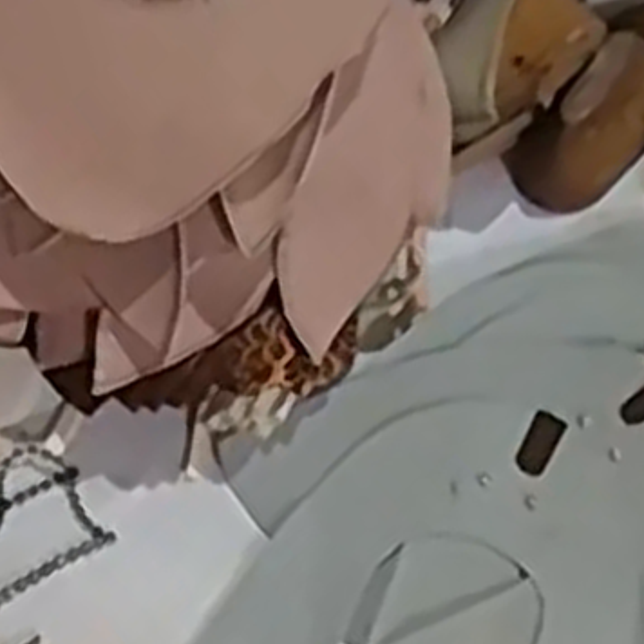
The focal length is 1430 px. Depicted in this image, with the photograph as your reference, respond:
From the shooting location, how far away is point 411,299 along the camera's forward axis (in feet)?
1.963

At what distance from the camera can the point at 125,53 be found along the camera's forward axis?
1.650 feet

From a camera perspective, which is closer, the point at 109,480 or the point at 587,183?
the point at 109,480

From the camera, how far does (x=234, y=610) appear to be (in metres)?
0.523

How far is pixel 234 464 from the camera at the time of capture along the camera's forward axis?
55.7 centimetres

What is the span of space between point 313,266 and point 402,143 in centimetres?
5.7

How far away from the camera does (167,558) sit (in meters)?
0.534

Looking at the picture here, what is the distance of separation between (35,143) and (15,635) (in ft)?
0.584

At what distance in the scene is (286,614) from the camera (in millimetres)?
522

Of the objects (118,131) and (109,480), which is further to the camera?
(109,480)

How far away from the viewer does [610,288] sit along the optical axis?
1.997ft

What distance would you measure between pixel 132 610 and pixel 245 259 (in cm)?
13.5

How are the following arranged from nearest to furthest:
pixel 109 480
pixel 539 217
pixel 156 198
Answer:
pixel 156 198 < pixel 109 480 < pixel 539 217

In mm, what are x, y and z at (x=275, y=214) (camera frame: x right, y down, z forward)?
(-17, -38, 511)

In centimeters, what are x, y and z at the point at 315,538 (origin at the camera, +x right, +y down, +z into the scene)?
(-0.2, 8.2, 54.2)

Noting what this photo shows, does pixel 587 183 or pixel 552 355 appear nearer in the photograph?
pixel 552 355

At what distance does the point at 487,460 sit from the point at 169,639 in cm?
14.1

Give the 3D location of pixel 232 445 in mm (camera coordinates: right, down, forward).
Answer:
(-35, 49, 559)

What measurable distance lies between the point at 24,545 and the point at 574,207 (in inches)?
11.35

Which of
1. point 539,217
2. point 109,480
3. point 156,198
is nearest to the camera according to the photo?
point 156,198

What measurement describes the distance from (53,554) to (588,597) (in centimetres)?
19.9

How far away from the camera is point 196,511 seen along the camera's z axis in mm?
547

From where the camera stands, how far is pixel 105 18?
50.9 cm
